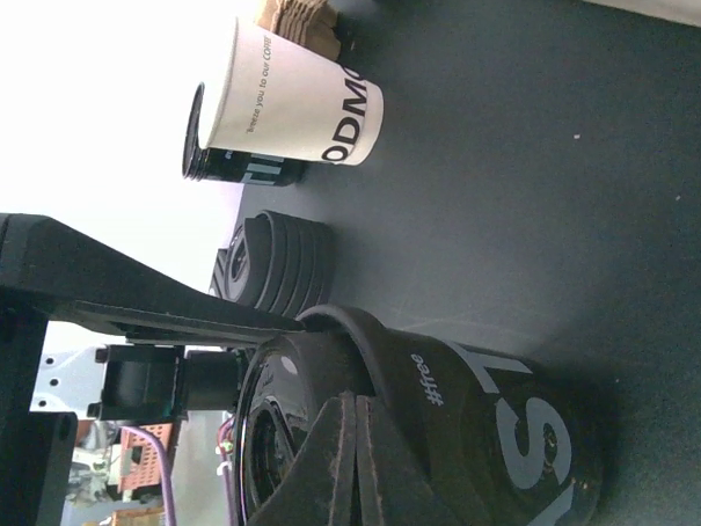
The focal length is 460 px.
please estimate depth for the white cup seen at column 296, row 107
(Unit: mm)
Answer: Measured from the camera, the white cup seen at column 296, row 107 is 283 millimetres away.
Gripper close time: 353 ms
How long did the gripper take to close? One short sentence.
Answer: The gripper took 353 ms to close.
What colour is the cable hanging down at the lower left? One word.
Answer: Purple
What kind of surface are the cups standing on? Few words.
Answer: A plain dark grey tabletop
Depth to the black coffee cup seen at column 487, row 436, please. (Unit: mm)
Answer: The depth of the black coffee cup seen at column 487, row 436 is 115 millimetres.
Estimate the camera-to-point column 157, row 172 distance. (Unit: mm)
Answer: Along the camera's viewing axis, point column 157, row 172 is 681 millimetres out.
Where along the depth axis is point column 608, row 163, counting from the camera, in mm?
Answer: Seen from the camera, point column 608, row 163 lies at a depth of 162 millimetres.
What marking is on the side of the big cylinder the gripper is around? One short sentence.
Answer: It has large grey lettering, plus smaller text that reads "#free".
